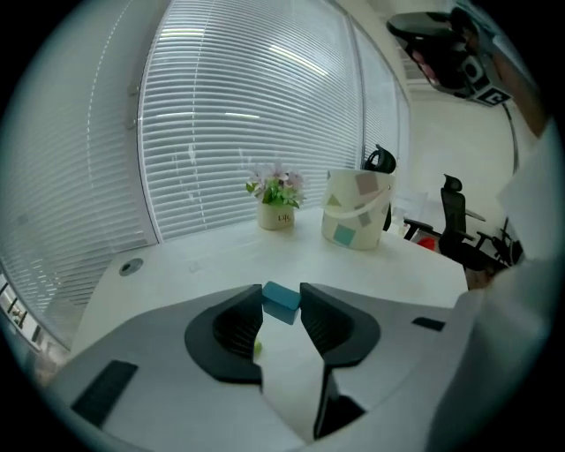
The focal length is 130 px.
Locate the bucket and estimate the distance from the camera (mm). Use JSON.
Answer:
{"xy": [355, 209], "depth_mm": 275}

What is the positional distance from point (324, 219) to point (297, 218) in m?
0.149

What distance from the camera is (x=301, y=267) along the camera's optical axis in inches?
10.02

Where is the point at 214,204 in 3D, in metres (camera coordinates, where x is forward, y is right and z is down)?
(0.387, -0.212, -0.061)

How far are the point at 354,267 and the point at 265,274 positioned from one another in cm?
18.2

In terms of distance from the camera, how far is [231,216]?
16.90 inches

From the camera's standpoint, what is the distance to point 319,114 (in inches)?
19.46

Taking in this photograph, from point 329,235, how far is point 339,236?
0.094 feet

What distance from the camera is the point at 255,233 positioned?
14.83 inches

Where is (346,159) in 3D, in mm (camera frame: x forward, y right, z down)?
(706, 382, -388)

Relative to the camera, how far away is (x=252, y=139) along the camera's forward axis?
0.391 metres

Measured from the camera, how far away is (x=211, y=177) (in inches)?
14.14

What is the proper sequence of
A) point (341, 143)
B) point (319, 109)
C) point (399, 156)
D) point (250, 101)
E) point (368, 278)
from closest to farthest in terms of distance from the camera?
point (368, 278) < point (250, 101) < point (319, 109) < point (341, 143) < point (399, 156)

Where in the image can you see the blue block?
(282, 301)

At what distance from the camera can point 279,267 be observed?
9.98 inches

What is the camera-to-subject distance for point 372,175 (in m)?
0.237

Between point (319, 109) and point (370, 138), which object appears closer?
point (319, 109)

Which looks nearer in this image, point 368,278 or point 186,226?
point 368,278

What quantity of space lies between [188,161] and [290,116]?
0.397 metres
